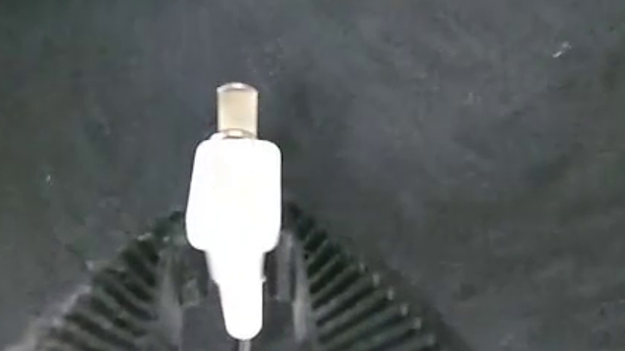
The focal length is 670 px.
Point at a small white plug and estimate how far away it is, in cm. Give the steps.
Pixel: (235, 185)
Opposite edges: (186, 207), (280, 214)
Apparent size = √((280 - 186)² + (214 - 207)²) = 94 px
Real size ≈ 1.7 cm
Distance from the camera = focal length · real size / apparent size = 670 · 1.7 / 94 = 12.1 cm
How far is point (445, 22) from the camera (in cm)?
12.2
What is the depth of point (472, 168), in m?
0.134
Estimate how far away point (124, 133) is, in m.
0.132
